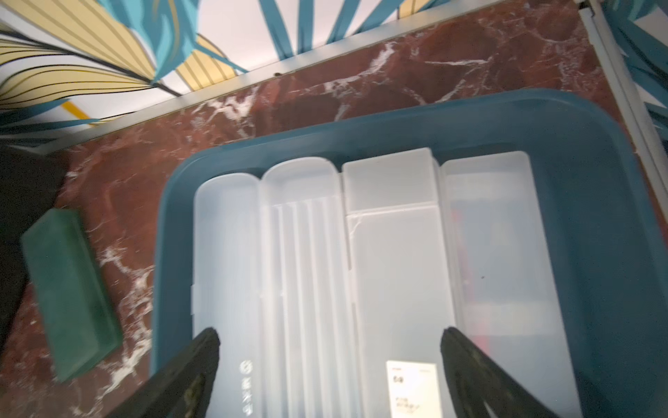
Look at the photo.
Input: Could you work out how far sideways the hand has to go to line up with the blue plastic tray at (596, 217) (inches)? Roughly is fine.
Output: 7 inches to the right
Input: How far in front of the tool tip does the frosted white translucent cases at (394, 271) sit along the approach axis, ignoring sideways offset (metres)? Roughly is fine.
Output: 0.08 metres
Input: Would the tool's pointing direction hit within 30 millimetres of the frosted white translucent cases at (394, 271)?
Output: no
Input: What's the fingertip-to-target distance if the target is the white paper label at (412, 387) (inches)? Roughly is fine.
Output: 4 inches
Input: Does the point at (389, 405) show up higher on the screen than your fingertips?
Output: no
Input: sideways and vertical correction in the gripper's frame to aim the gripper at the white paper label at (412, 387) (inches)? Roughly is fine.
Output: 2 inches to the right / 4 inches down
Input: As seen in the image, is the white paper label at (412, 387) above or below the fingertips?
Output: below
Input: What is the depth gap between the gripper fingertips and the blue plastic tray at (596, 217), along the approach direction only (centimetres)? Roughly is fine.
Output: 8 centimetres
